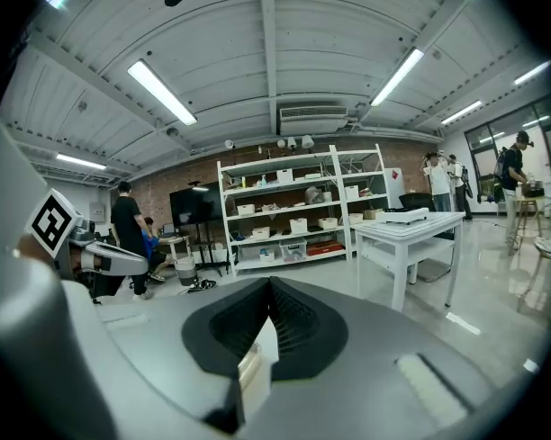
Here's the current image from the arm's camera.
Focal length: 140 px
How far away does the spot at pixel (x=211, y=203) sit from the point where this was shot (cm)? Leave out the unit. 230.1
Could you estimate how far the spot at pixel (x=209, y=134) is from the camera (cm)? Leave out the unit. 240.3
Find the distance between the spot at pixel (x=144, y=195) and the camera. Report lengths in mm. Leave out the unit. 2699
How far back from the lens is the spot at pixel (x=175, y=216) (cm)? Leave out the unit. 232.6
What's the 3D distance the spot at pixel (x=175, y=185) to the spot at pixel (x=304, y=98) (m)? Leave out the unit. 3.296
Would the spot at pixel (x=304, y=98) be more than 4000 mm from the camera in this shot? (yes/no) No.
